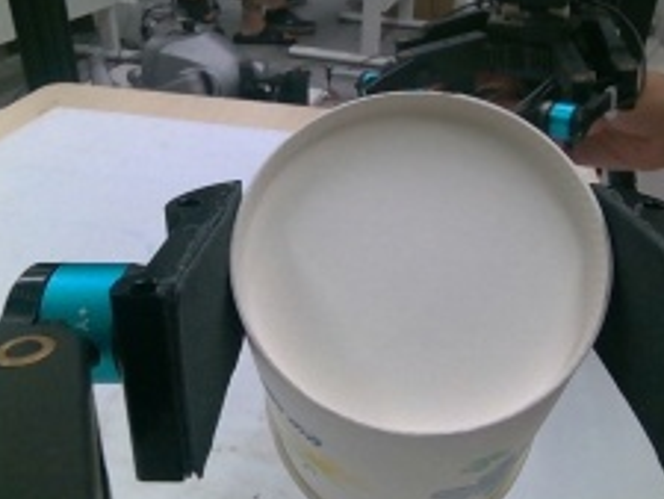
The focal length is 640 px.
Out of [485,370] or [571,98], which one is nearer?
[485,370]

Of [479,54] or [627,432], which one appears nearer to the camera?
[627,432]

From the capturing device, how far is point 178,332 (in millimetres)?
76

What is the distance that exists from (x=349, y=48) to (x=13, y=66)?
1.39 m

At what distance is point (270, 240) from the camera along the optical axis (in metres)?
0.09

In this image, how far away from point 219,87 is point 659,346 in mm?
2004

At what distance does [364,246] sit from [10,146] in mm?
549

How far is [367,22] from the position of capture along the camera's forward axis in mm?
2650

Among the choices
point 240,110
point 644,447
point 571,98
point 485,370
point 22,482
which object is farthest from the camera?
point 240,110

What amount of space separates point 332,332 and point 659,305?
0.04 m

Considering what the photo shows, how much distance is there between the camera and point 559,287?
8.1cm

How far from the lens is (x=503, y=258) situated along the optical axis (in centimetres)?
8.3

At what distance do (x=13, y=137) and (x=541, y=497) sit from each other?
507 mm

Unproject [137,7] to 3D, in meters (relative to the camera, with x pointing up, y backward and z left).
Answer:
(1.081, -2.845, 0.866)

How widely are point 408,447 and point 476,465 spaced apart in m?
0.01

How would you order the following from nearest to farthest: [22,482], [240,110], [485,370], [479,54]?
[22,482]
[485,370]
[479,54]
[240,110]

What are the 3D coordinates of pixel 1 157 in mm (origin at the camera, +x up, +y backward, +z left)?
(75, -528, 268)

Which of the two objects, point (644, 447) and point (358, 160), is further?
point (644, 447)

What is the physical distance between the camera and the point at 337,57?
8.881ft

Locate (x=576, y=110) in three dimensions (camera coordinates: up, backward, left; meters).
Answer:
(0.057, -0.259, -0.102)

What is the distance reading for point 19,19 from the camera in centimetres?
129.2

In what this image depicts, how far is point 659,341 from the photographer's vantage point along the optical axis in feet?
0.26

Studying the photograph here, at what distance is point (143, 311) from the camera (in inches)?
2.93
